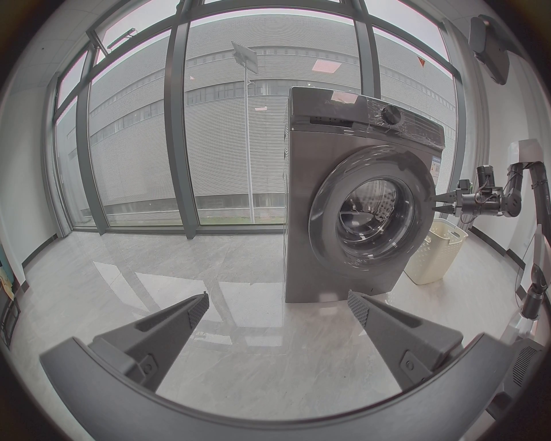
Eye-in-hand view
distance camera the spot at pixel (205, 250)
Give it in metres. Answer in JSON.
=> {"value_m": 1.06}
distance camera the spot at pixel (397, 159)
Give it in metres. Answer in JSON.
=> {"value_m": 0.37}
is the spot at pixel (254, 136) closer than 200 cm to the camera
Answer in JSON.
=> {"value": true}
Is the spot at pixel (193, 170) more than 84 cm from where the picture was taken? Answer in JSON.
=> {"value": true}
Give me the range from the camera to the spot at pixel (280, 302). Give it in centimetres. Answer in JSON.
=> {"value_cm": 67}
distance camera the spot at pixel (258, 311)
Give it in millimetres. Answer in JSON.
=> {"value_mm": 623}
